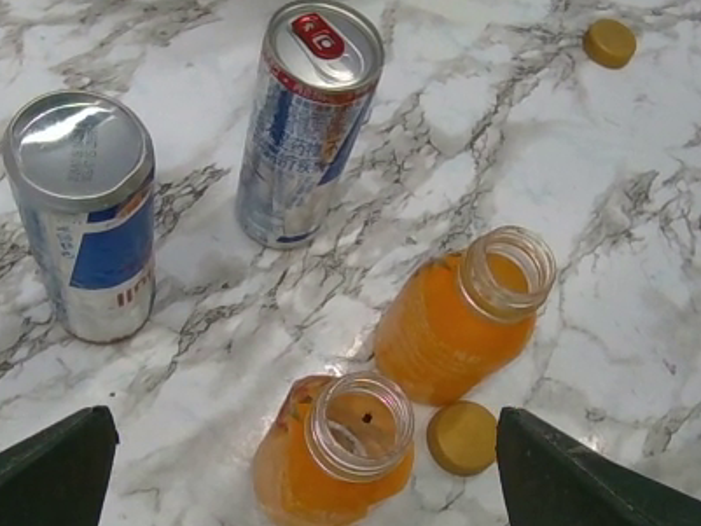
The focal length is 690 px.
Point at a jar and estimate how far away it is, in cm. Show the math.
Location: (460, 320)
Endpoints: (421, 265), (512, 357)
Size in the image = √((512 - 421)² + (357 - 265)²) = 129 px
Actual size ≈ 6.0 cm
Distance = focal length × actual size / size in the image = 690 × 6.0 / 129 = 32.1 cm
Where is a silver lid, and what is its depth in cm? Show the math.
Location: (76, 147)
Endpoints: (4, 152), (151, 152)
Size in the image = 151 - 4 = 147 px
Actual size ≈ 5.0 cm
Distance = focal length × actual size / size in the image = 690 × 5.0 / 147 = 23.5 cm
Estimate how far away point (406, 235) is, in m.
0.422
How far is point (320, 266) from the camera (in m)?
0.401
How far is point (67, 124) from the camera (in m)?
0.243
